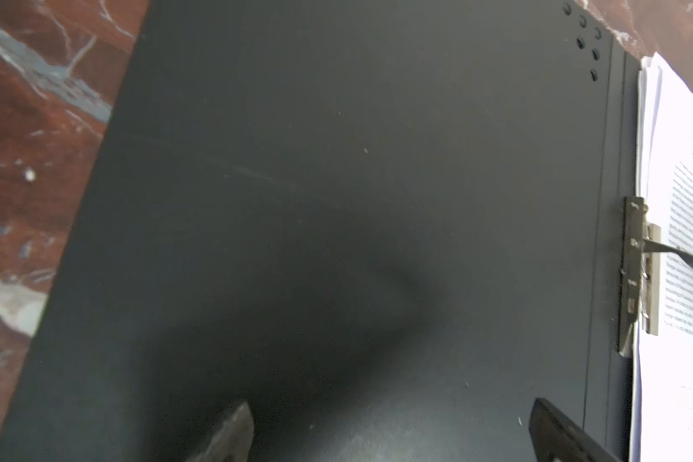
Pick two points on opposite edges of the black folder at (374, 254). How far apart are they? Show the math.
Physical size ≈ 26.4 cm
Opposite edges: (64, 254), (620, 254)
Size in pixels = 620 - 64 = 556 px
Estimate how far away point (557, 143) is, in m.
0.169
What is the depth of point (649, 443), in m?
0.182
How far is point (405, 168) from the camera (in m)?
0.129
